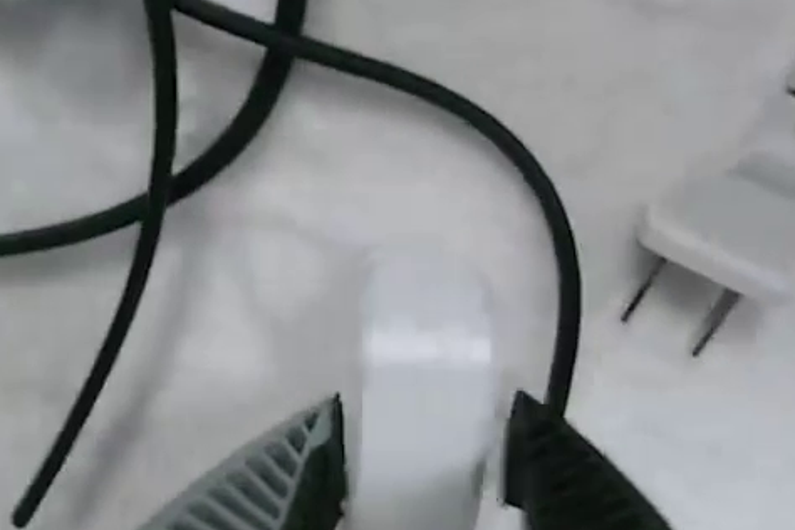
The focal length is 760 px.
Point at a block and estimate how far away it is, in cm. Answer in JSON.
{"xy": [418, 383], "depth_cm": 10.2}
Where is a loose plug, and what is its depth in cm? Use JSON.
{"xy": [733, 227], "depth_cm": 11.3}
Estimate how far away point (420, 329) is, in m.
0.104
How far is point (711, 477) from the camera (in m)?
0.138
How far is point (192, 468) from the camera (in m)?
0.152
